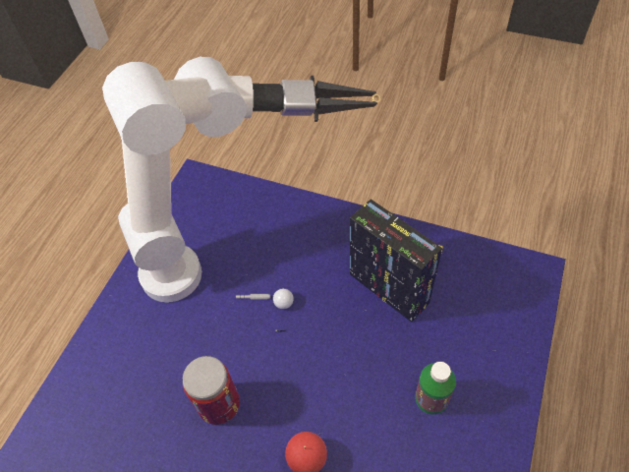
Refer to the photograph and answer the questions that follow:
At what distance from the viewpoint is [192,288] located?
1223 millimetres

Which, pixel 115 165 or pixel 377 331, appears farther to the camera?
pixel 115 165

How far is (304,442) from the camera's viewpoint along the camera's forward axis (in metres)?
0.992

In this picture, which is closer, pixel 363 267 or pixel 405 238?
pixel 405 238

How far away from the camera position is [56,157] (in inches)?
97.02

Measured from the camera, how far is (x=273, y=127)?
2.502 m

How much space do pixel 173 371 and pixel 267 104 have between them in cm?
52.6

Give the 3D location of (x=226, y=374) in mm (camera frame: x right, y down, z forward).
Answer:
(-145, 228, 994)

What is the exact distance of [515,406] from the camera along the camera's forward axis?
107.1 cm

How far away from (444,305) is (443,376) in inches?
9.47

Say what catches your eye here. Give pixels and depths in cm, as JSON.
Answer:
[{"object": "box", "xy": [392, 259], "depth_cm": 105.9}, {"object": "ball", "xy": [283, 299], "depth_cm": 117.3}, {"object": "bottle", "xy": [435, 387], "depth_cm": 98.9}, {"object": "jar", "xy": [210, 389], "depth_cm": 97.2}]

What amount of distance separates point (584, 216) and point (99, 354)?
1742 mm

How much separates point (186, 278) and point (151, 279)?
0.070 meters

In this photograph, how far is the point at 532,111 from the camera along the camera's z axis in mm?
2481

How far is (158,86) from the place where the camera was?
88.2 centimetres

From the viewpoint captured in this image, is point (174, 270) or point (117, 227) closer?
point (174, 270)

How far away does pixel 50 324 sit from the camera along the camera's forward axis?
203.4cm

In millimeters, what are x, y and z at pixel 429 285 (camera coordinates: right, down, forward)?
(213, 92, 1114)
